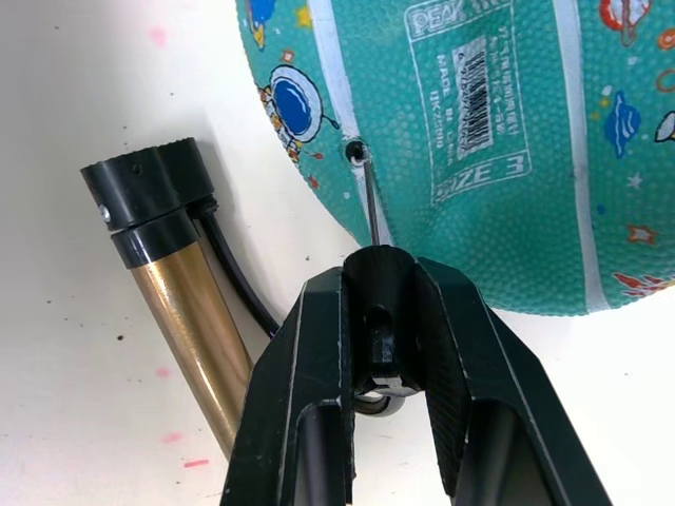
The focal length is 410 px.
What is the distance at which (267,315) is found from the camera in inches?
6.62

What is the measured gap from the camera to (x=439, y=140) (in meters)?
0.109

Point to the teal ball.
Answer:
(474, 137)

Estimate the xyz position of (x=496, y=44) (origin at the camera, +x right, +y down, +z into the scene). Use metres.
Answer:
(0.041, -0.052, 0.104)

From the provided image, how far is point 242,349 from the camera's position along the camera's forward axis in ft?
0.512

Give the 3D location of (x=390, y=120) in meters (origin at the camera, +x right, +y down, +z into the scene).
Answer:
(0.014, -0.033, 0.105)

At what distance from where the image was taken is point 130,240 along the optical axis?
136 mm

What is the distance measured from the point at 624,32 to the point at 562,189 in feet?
0.124

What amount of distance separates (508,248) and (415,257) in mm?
36

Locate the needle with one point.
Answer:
[370, 200]

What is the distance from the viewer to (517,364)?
0.210 feet

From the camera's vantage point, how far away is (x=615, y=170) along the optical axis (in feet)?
0.328

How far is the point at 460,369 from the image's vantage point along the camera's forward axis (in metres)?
0.062

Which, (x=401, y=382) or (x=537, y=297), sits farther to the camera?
(x=537, y=297)

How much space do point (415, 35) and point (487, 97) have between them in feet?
0.085

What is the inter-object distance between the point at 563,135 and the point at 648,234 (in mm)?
32

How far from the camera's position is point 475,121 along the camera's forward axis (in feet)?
0.361
